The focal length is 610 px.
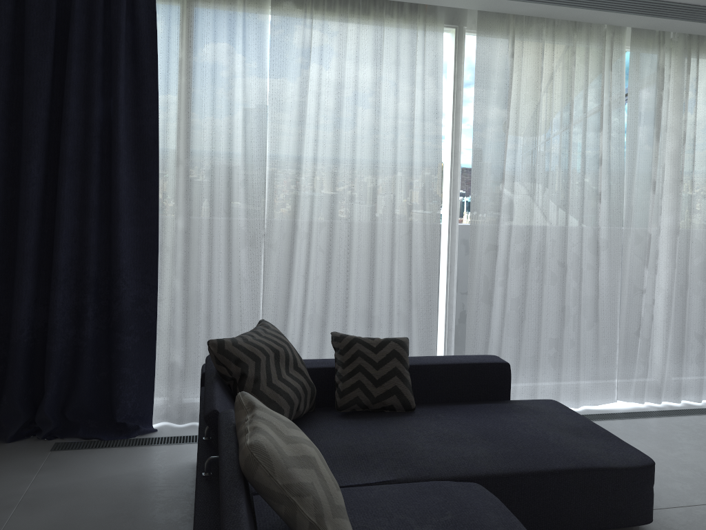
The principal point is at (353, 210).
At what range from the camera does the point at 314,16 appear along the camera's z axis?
370cm

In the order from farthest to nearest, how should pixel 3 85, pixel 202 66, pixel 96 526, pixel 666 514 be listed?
pixel 202 66, pixel 3 85, pixel 666 514, pixel 96 526

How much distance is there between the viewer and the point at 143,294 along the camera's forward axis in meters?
3.43

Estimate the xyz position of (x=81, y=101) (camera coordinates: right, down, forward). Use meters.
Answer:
(-1.48, -0.59, 3.32)

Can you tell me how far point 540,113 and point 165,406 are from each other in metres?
2.97

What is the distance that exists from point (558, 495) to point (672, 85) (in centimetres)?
303

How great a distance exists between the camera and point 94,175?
332 centimetres

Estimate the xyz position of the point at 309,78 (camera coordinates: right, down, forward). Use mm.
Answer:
(-262, -803, 3700)

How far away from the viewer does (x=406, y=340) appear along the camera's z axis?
3.15 m

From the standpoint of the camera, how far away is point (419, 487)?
2.22 meters

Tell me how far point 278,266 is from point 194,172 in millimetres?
744

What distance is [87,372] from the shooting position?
3360 mm

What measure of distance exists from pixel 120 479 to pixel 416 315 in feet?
6.25

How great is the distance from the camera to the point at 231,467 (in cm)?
166

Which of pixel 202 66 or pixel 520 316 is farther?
pixel 520 316

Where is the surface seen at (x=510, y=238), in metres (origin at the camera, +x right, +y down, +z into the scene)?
(1.01, 0.18, 3.92)

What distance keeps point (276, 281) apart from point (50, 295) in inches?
48.6

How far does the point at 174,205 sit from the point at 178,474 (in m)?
1.45

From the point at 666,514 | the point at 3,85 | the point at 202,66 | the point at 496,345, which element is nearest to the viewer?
the point at 666,514

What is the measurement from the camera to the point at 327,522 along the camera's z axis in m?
1.66

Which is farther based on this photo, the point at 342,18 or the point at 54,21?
the point at 342,18

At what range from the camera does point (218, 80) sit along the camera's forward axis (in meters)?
3.56

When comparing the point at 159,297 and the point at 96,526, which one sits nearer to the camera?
the point at 96,526
